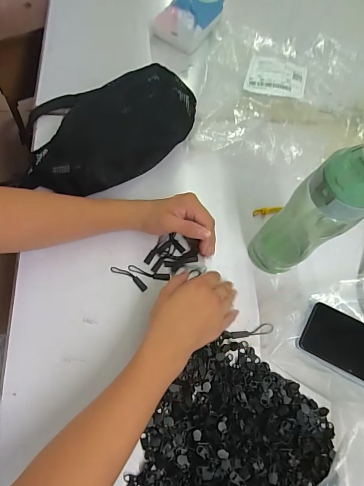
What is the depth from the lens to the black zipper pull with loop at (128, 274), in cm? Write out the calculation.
Opposite edges: (112, 266), (147, 289)
True size across the line of sight ≈ 6.1 cm
Size in pixels = √((147 - 112)² + (289 - 266)²) = 42 px
Focal length ≈ 330 px
Distance = focal length × true size / size in pixels = 330 × 6.1 / 42 = 47.9 cm
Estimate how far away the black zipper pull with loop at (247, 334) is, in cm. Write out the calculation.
Opposite edges: (224, 337), (273, 327)
True size across the line of sight ≈ 6.9 cm
Size in pixels = √((273 - 224)² + (337 - 327)²) = 50 px
Distance = focal length × true size / size in pixels = 330 × 6.9 / 50 = 45.5 cm
